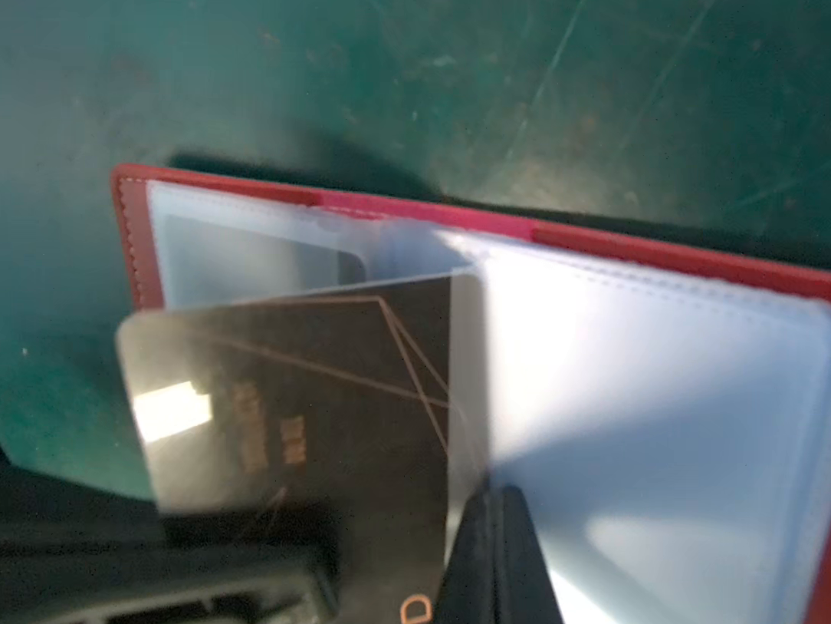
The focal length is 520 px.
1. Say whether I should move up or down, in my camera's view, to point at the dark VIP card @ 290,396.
up
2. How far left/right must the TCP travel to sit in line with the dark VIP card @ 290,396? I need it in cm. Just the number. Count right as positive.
-3.1
